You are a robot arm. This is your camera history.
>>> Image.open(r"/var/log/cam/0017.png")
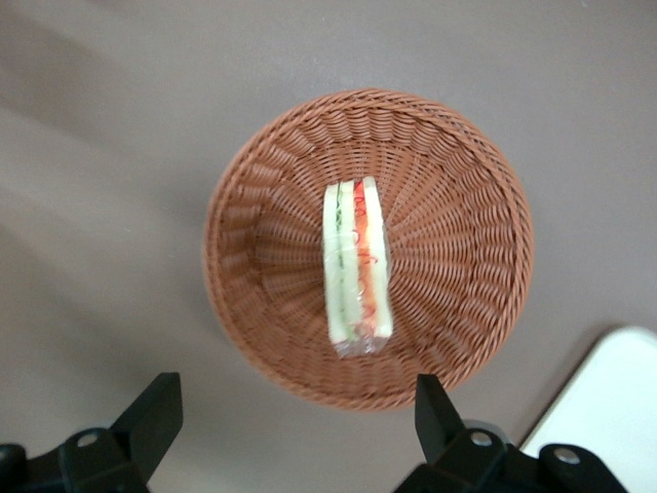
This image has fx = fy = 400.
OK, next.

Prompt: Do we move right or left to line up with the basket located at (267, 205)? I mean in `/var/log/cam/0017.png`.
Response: left

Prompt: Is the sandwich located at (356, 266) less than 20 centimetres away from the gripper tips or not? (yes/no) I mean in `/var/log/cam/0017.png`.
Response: yes

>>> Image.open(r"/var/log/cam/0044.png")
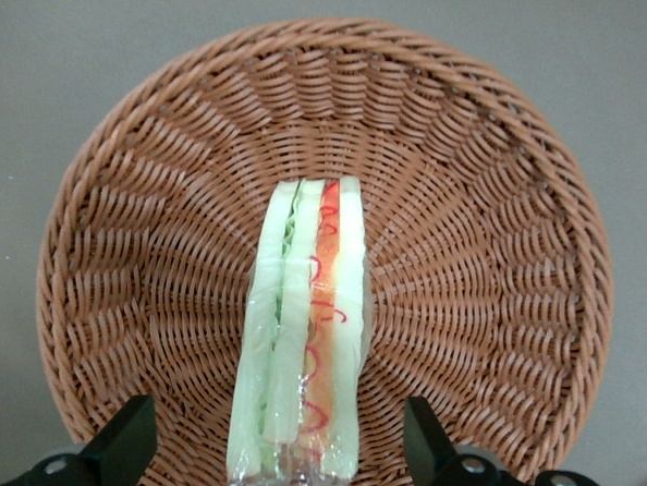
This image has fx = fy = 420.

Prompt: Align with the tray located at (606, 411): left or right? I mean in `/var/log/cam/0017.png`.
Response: right

